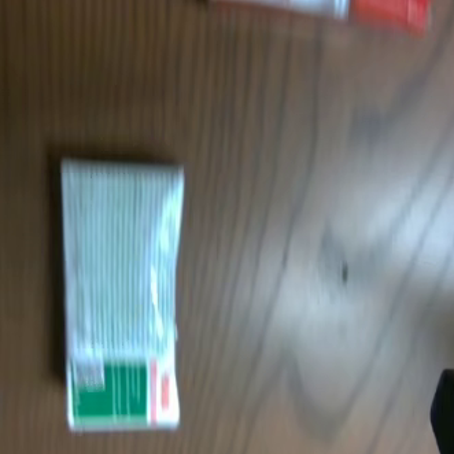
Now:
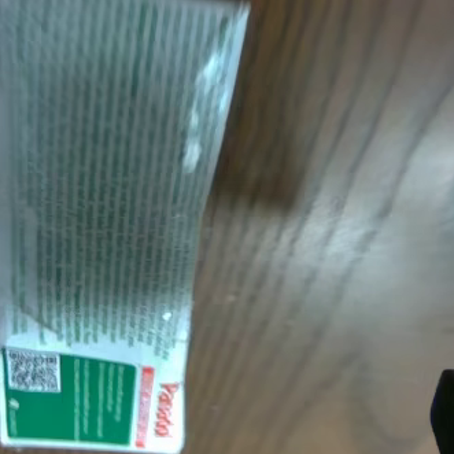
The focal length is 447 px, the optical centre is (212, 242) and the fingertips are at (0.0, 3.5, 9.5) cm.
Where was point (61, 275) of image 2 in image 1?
[103, 308]
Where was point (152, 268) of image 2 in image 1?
[151, 301]
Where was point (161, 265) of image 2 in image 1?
[155, 300]
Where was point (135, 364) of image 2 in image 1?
[145, 357]
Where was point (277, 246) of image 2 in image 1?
[224, 287]
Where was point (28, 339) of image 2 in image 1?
[85, 350]
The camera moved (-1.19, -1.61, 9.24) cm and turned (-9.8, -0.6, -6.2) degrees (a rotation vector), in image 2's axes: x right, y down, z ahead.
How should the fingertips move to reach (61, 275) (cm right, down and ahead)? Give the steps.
Same point in image 1: (103, 308)
Lens distortion: small
With the camera's turn undone = (103, 308) rotated by (9.8, 0.6, 6.2) degrees = (107, 219)
Shift in y = 219 - 275 = -56 px
Pixels from centre = 219 - 242 = -23 px
Depth = (focal length * move down - pixels from centre * move ahead) / shift = (447 * (-1.61) - (-23) * 9.24) / (-56) = (-719.67 - (-212.52)) / (-56) = -507.15 / (-56) = 9.1 cm
Right of the camera = (x - centre x) * depth / focal length = (61 - 212) * 9.1 / 447 = -3.1 cm
Down from the camera = (y - centre y) * depth / focal length = (275 - 242) * 9.1 / 447 = 0.7 cm
Offset = (right, down, depth) - fingertips = (-3.1, 0.7, 9.1) - (0.0, 3.5, 9.5) = (-3.1, -2.8, -0.4) cm
Between the fingers? no
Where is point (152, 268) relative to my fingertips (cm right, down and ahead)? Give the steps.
Same point in image 1: (151, 301)
Lens distortion: small
With the camera's turn undone = (151, 301) rotated by (9.8, 0.6, 6.2) degrees = (154, 218)
Shift in y = 218 - 268 = -50 px
Pixels from centre = 218 - 242 = -24 px
Depth = (focal length * move down - pixels from centre * move ahead) / shift = (447 * (-1.61) - (-24) * 9.24) / (-50) = (-719.67 - (-221.76)) / (-50) = -497.91 / (-50) = 10.0 cm
Right of the camera = (x - centre x) * depth / focal length = (152 - 212) * 10.0 / 447 = -1.3 cm
Down from the camera = (y - centre y) * depth / focal length = (268 - 242) * 10.0 / 447 = 0.6 cm
Offset = (right, down, depth) - fingertips = (-1.3, 0.6, 10.0) - (0.0, 3.5, 9.5) = (-1.3, -2.9, 0.5) cm
Between the fingers? no
